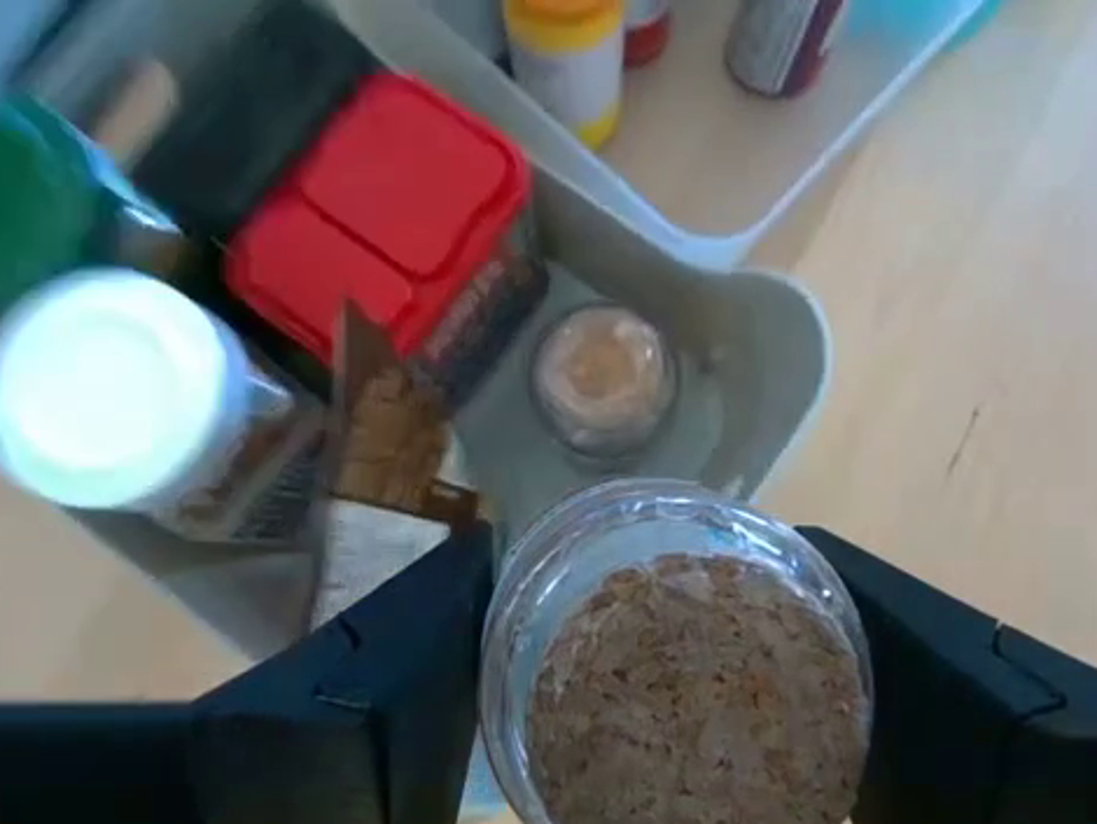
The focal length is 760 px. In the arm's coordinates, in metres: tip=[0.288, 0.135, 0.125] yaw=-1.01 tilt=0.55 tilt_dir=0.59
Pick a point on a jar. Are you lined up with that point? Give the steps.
Jar: at (633, 521)
Spot straight below the gripper: (639, 559)
Gap right in the image ≈ -0.002 m
Gap up in the image ≈ 0.002 m
Image right, in the arm's axes = (cos(yaw), sin(yaw)) = (cos(-1.01), sin(-1.01)) = (0.532, -0.847)
Image up, in the arm's axes = (-sin(yaw), cos(yaw)) = (0.847, 0.532)
Move = gap right × image right + gap up × image up = -0.002 × (0.532, -0.847) + 0.002 × (0.847, 0.532) = (0.001, 0.003) m
Goal = tip + move = (0.288, 0.135) + (0.001, 0.003) = (0.289, 0.138) m
Distance to move = √(0.001² + 0.003²) = 0.003 m
Lined up (within 0.02 m)? 0.003 < 0.02, so yes
